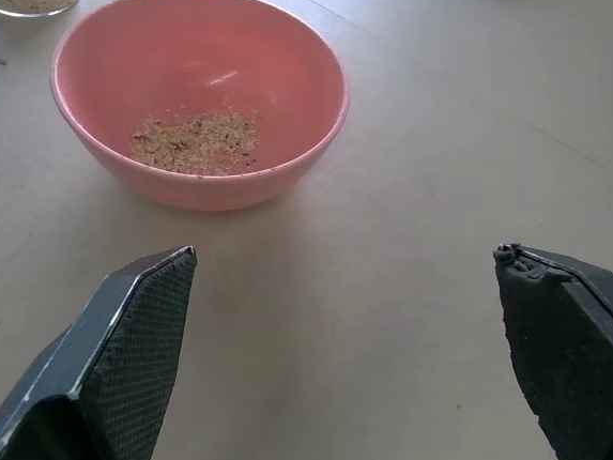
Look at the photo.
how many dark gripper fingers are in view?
two of them
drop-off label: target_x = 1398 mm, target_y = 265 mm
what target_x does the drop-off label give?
The label gives target_x as 1398 mm.
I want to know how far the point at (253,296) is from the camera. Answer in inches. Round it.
about 8 in
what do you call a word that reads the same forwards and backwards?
a palindrome
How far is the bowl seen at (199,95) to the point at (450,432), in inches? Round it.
about 8 in
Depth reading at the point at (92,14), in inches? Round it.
about 8 in
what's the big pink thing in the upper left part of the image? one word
Bowl
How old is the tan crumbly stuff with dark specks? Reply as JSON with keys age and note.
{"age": null, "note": "can't tell its age from a photo"}
